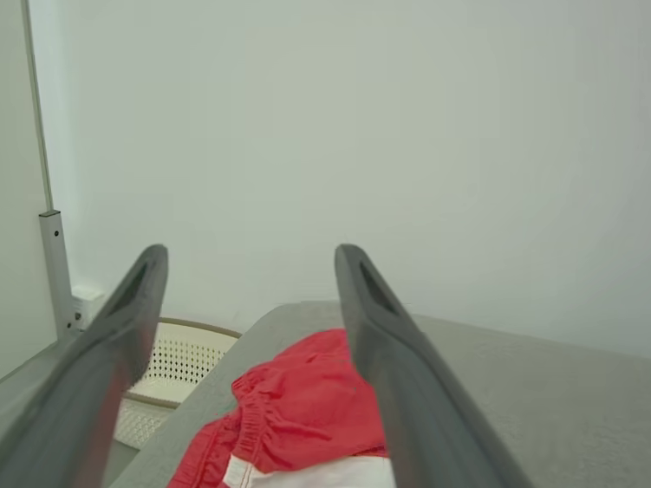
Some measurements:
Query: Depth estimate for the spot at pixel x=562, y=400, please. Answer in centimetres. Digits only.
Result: 39.5
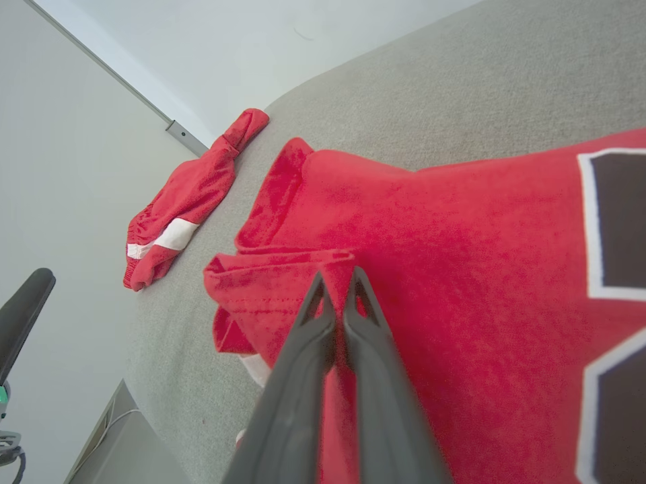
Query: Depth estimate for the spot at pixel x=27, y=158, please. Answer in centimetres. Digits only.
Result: 85.5
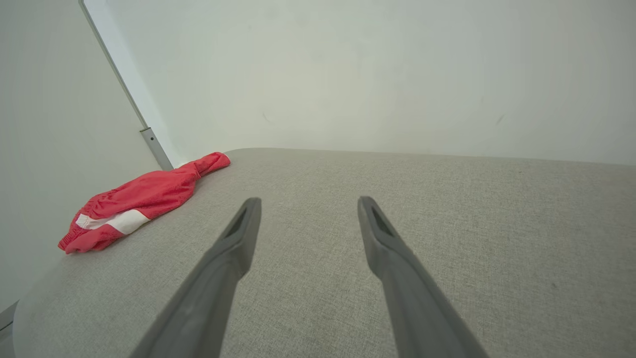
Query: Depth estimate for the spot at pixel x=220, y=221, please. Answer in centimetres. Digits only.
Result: 31.2
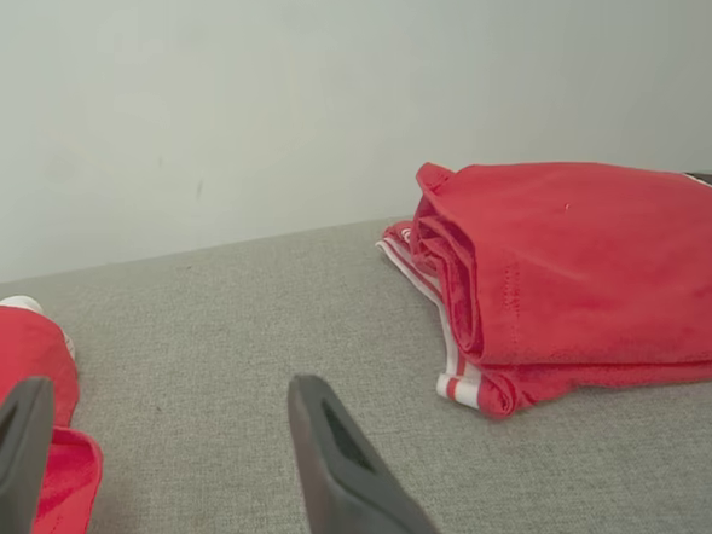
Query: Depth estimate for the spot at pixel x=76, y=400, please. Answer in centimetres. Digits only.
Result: 26.5
